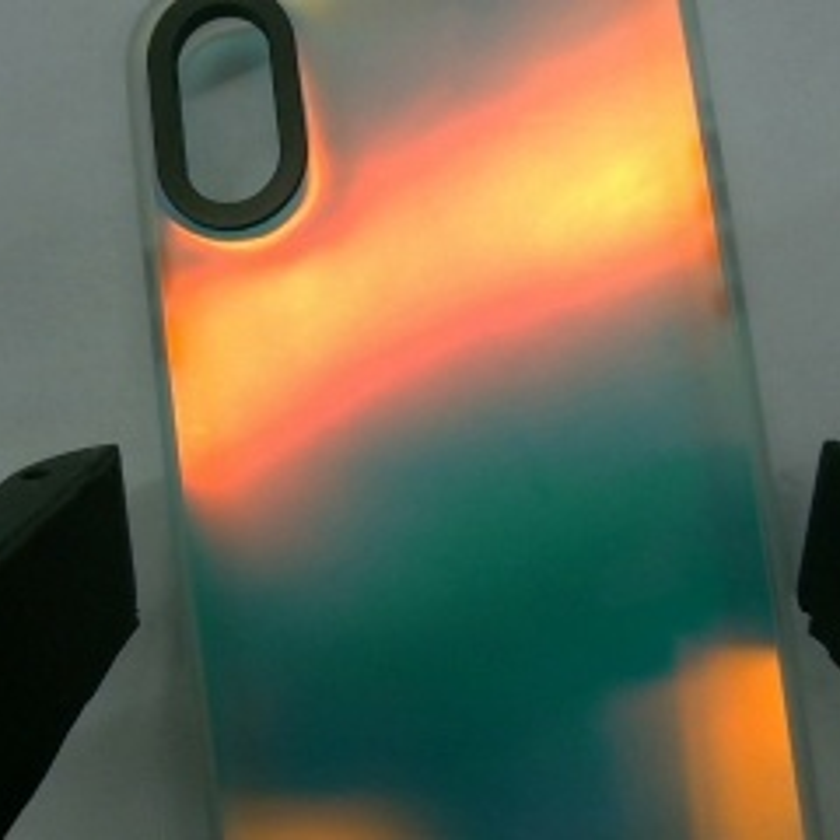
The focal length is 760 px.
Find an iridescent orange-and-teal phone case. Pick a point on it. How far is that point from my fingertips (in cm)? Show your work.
Where the fingertips would meet: pixel (471, 470), depth ≈ 11.4 cm
Iridescent orange-and-teal phone case: pixel (463, 428), depth ≈ 10.4 cm
Ahead = object depth - fingertip depth = 10.4 - 11.4 = -1.0 cm
Right of the fingertips ≈ -0.2 cm
Down from the fingertips ≈ -0.6 cm
Distance = sqrt(ahead^2 + right^2 + down^2) = sqrt((-1.0)^2 + (-0.2)^2 + (-0.6)^2) = 1.2 cm
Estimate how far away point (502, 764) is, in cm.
10.2
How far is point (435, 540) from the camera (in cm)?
10.4
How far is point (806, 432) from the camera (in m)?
0.103
